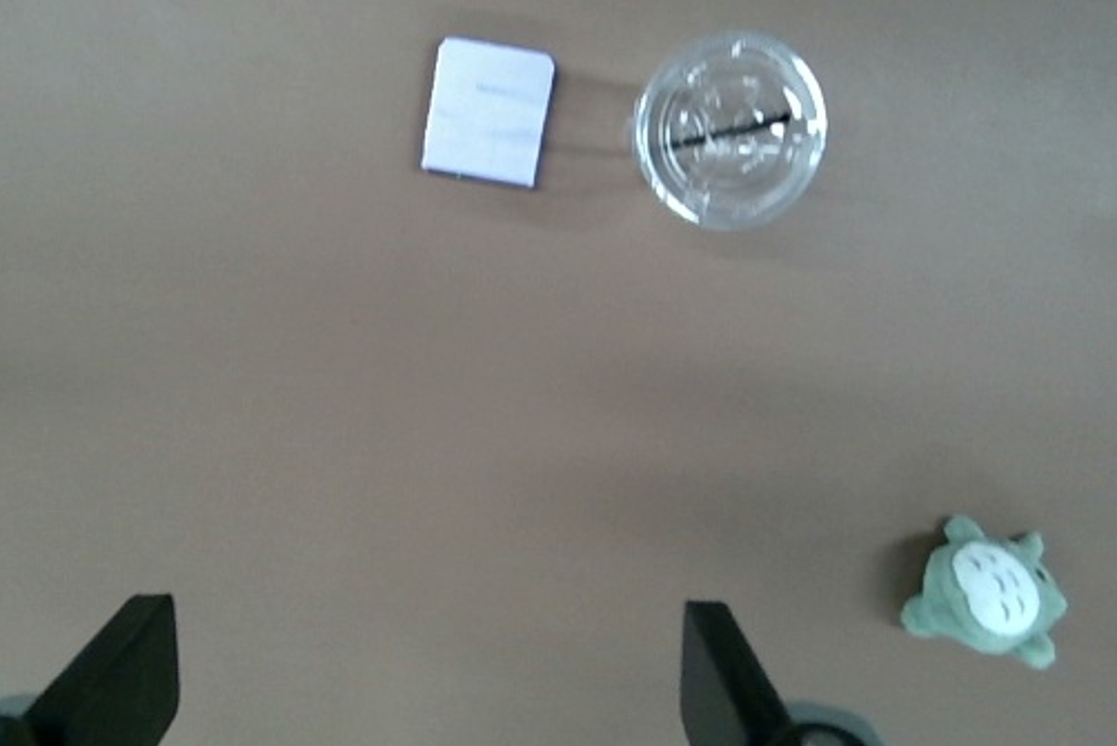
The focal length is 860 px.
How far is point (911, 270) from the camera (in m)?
0.603
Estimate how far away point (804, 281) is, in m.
0.602
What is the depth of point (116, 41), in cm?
55.3
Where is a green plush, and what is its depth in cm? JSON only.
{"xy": [991, 595], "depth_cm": 58.3}
